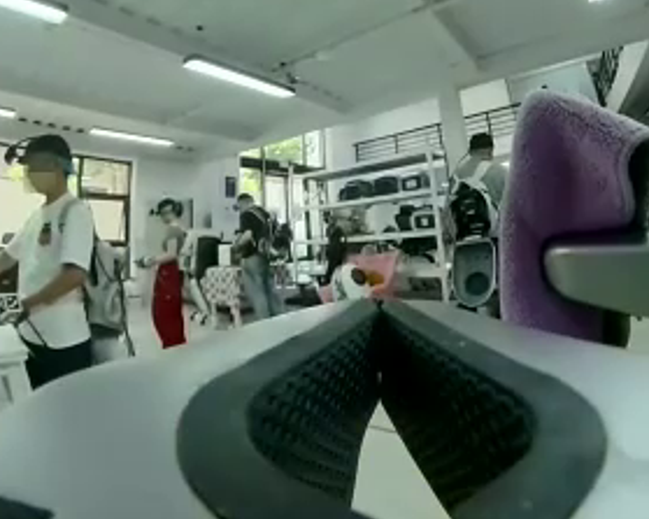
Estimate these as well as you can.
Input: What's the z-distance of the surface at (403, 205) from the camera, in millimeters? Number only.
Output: 4191
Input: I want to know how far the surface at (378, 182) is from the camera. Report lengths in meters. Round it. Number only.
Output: 4.23
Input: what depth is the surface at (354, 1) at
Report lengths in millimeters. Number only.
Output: 2296
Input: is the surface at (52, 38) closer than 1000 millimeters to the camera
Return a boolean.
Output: False
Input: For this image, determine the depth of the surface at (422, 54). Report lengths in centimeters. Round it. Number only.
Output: 317
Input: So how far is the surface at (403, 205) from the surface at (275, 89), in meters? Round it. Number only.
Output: 2.05
